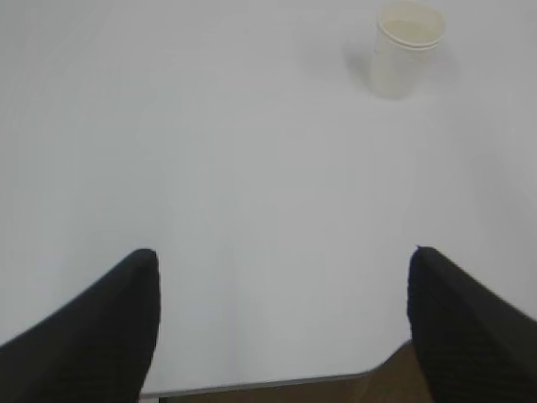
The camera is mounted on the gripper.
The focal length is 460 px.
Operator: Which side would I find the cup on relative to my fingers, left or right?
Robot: From the hand's current position, the cup is to the right.
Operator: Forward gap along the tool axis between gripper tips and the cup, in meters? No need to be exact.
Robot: Depth-wise, along the approach, the cup lies in front of the fingers by 0.40 m.
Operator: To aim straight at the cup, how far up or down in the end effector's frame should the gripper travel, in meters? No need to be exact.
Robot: Relative to where the jaws point in the wrist view, the cup is 0.03 m up.
